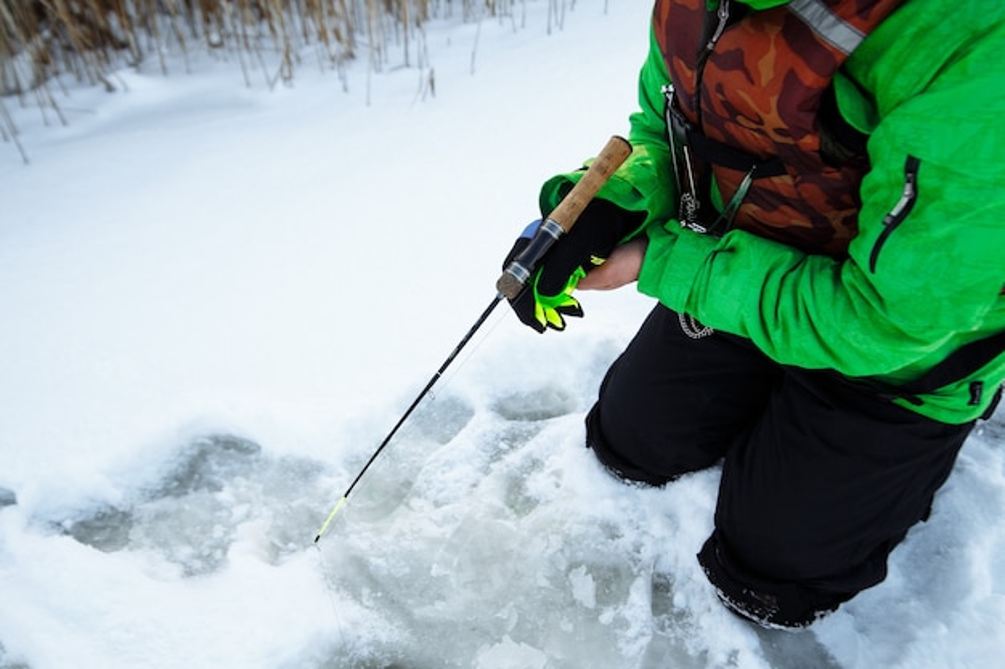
> Find the true width of the black glove seen at [569, 263].
That'd be about 9.1 centimetres.
> need width of the jacket zipper seen at [898, 209]
My estimate is 1.6 centimetres.
> I'm curious how wide the zipper pull seen at [906, 194] is.
Just about 1.2 centimetres.
> The jacket zipper seen at [898, 209] and the zipper pull seen at [906, 194]: which is the larger item?
the jacket zipper
> From where this photo was taken, how far away is the black glove seen at [569, 263]?
The black glove seen at [569, 263] sits about 104.0 centimetres away.
